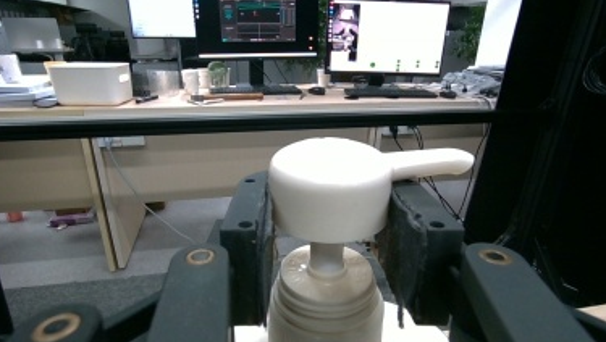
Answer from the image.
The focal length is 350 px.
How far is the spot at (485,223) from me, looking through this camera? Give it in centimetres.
140.9
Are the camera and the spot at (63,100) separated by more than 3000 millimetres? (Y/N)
N
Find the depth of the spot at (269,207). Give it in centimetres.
9.9
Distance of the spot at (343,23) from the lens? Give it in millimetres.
1612
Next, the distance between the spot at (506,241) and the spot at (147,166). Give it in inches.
56.8
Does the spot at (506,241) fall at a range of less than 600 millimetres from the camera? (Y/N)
N
